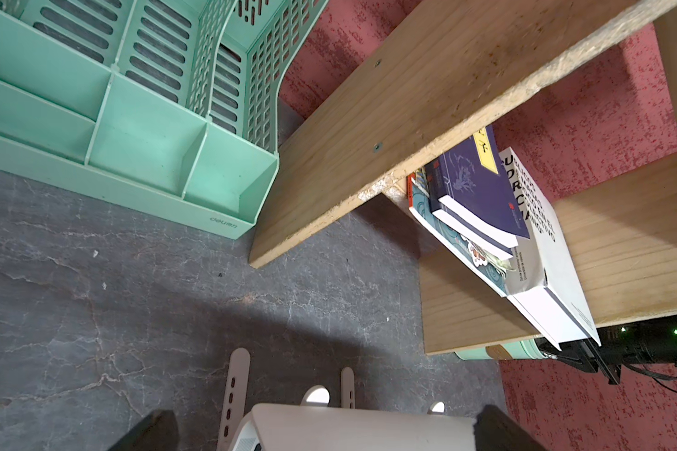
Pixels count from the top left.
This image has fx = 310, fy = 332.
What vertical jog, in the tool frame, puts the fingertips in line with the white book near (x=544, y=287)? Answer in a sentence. It's 9.2 centimeters down.
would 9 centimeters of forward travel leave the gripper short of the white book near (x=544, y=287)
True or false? true
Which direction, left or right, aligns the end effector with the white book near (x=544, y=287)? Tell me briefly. Right, judging by the image.
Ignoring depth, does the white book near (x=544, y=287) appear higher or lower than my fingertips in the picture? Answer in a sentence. In the picture, the white book near (x=544, y=287) appears higher than the fingertips.
